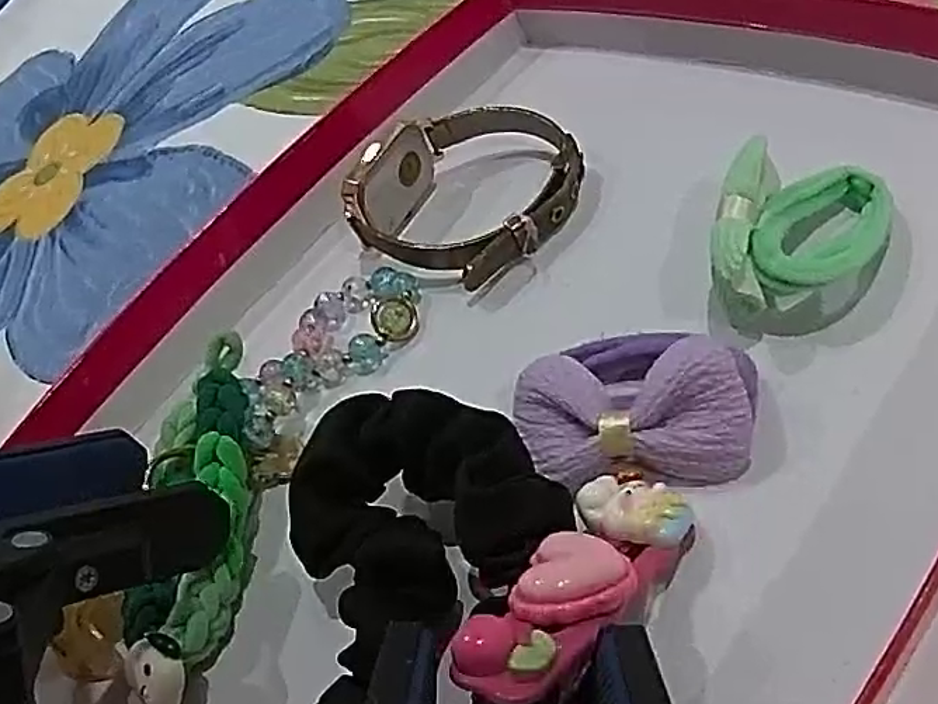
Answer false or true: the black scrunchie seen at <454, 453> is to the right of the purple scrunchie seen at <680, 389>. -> false
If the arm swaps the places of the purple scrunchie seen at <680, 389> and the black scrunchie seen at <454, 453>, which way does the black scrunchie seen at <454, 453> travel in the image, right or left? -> right
